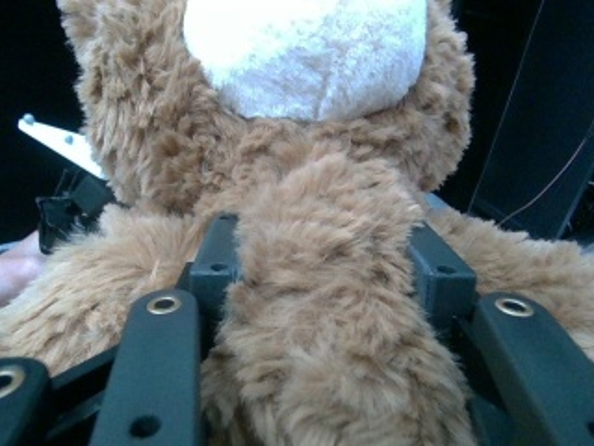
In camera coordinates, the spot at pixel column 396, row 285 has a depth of 0.08m.
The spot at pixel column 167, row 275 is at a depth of 0.09m.
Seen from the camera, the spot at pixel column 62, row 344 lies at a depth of 0.08m.
